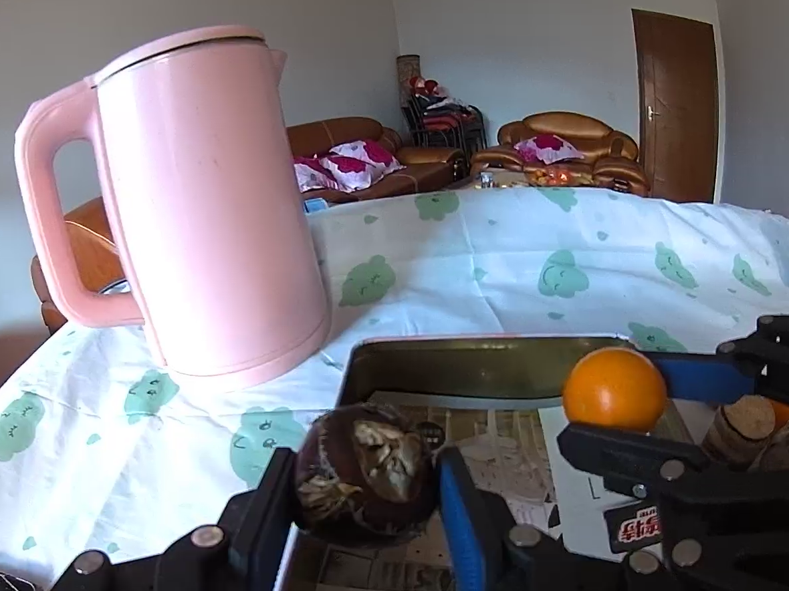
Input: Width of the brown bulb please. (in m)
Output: 0.038
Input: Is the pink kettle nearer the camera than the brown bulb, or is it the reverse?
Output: brown bulb
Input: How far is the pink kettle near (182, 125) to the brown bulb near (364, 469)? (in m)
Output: 0.204
